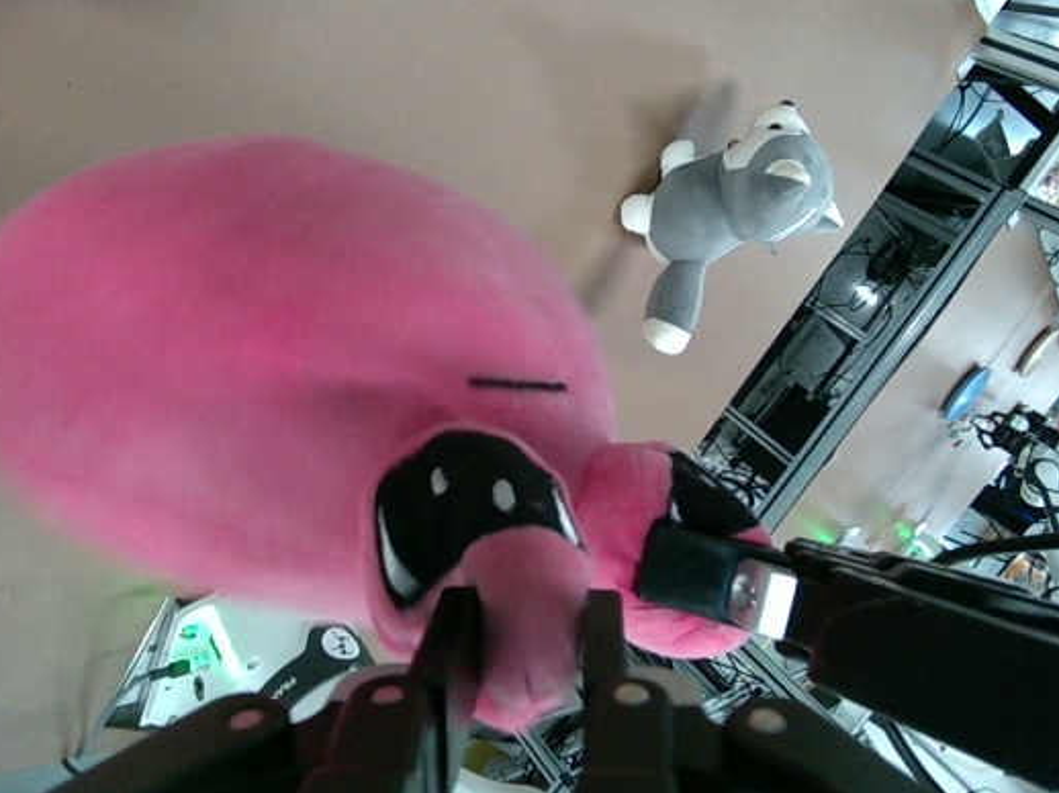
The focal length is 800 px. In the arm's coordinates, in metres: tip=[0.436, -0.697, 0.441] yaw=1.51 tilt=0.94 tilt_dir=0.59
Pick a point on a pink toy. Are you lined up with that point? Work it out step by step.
Pink toy: at (272, 366)
Spot straight below the gripper: (366, 464)
Gap right in the image ≈ -0.006 m
Gap up in the image ≈ 0.017 m
Image right, in the arm's axes = (cos(yaw), sin(yaw)) = (cos(1.51), sin(1.51)) = (0.061, 0.998)
Image up, in the arm's axes = (-sin(yaw), cos(yaw)) = (-0.998, 0.061)
Move = gap right × image right + gap up × image up = -0.006 × (0.061, 0.998) + 0.017 × (-0.998, 0.061) = (-0.017, -0.005) m
Target = tip + move = (0.436, -0.697) + (-0.017, -0.005) = (0.419, -0.702) m
Length of the move = √((-0.017)² + (-0.005)²) = 0.018 m
Lined up (within 0.02 m)? 0.018 < 0.02, so yes
